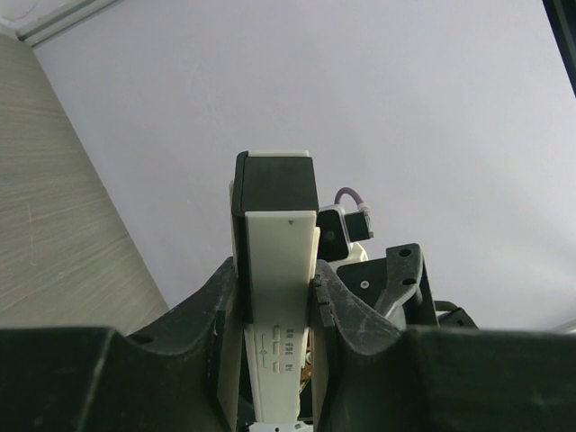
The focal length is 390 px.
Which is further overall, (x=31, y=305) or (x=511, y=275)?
(x=511, y=275)

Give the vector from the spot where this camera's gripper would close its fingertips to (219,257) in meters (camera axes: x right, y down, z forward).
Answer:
(-0.139, 0.069, 0.664)

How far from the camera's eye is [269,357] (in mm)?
143

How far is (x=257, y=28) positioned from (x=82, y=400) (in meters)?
0.811

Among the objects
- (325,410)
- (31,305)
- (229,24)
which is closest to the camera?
(325,410)

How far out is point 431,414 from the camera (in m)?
0.033

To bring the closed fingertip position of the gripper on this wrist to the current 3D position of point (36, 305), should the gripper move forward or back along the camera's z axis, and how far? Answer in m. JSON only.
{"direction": "forward", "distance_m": 0.331}

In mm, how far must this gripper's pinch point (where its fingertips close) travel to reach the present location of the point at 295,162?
49

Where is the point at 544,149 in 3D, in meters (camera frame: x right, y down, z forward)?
(0.518, -0.134, 0.789)

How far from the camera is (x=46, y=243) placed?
54.6 centimetres

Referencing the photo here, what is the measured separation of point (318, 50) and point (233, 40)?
166mm

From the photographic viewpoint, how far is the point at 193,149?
2.559 ft

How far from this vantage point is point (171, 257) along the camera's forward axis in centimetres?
81.0

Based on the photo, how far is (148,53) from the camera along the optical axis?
752 mm

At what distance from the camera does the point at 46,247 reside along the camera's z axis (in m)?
0.542

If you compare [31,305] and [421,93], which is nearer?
[31,305]

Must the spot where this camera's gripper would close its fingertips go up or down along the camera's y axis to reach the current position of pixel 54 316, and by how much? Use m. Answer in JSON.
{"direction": "down", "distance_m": 0.113}

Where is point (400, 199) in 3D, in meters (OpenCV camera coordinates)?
(0.231, -0.034, 0.801)

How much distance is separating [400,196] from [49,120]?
0.679 m

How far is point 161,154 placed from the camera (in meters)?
0.779

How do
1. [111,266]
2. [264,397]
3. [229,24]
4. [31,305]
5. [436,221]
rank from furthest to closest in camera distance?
[436,221] → [229,24] → [111,266] → [31,305] → [264,397]

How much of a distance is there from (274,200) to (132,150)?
0.751 meters

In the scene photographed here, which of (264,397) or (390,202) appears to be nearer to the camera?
(264,397)

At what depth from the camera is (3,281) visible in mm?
448

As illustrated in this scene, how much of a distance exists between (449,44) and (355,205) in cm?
36.1

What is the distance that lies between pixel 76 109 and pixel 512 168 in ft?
2.906

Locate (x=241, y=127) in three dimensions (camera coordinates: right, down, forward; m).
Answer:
(-0.093, -0.177, 0.775)
